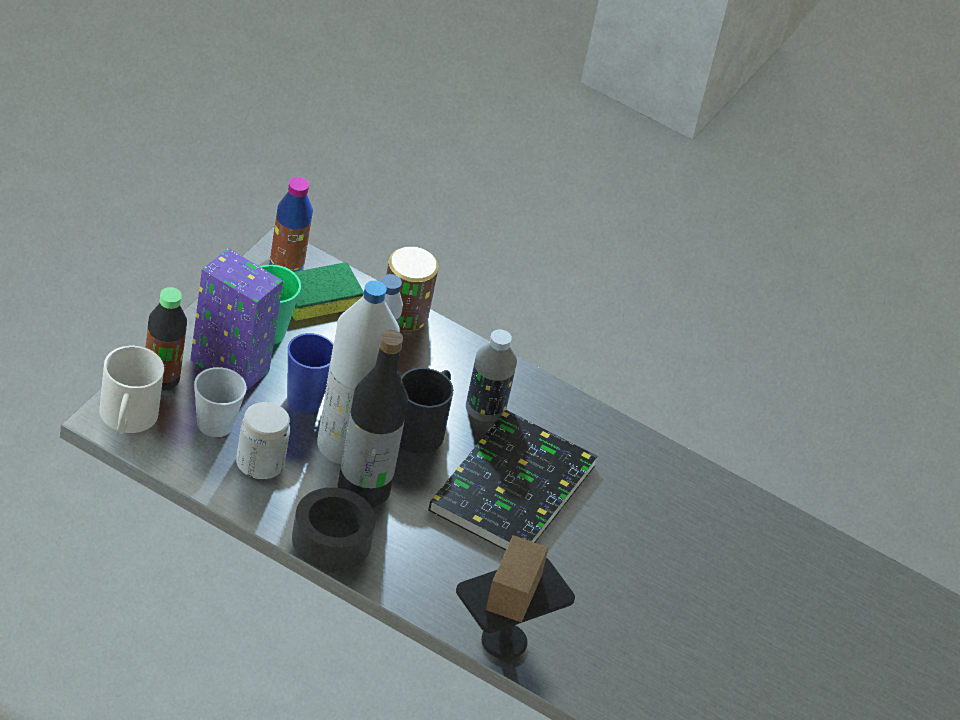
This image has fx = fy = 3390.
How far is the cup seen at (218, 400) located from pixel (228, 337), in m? 0.09
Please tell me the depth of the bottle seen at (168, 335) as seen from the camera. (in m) 4.81
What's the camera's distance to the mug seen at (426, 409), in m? 4.81
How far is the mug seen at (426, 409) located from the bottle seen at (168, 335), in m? 0.38
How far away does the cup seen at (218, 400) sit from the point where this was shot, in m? 4.86
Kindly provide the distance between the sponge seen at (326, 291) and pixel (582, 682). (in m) 0.78
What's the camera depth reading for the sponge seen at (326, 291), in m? 5.04
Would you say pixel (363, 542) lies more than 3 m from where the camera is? Yes
